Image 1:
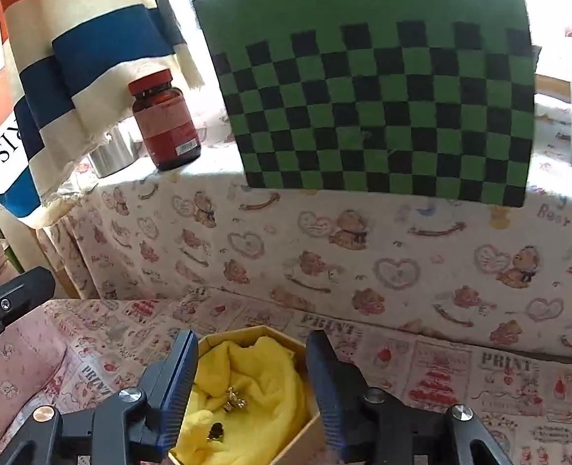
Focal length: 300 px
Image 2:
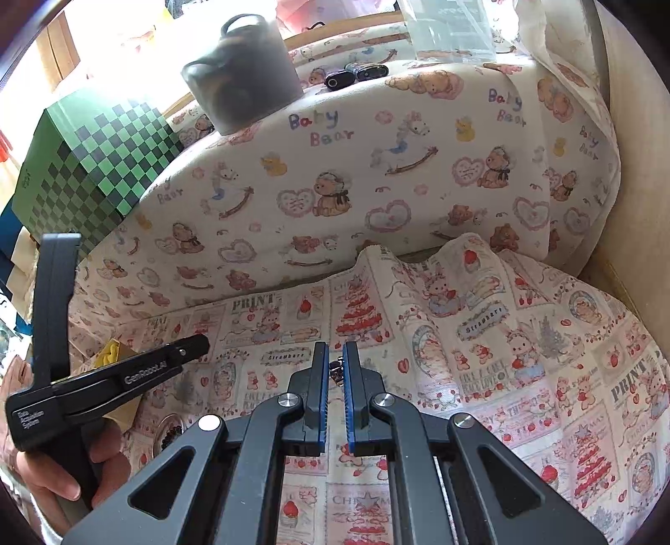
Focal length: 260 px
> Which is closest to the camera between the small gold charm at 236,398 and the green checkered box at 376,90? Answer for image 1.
green checkered box
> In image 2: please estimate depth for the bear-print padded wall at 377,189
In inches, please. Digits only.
6.9
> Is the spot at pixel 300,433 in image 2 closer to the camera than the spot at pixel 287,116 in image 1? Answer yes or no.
yes
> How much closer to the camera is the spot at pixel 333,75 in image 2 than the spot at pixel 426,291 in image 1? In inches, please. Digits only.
3.4
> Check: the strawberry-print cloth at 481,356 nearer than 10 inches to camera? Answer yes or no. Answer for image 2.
yes
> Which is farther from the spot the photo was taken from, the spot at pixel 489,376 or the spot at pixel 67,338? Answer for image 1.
spot at pixel 67,338
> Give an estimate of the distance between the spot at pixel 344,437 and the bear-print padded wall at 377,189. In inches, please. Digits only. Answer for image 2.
6.7
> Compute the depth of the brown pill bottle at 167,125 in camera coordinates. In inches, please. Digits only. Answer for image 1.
10.5
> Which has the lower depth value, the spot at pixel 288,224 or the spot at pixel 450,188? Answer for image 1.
spot at pixel 450,188
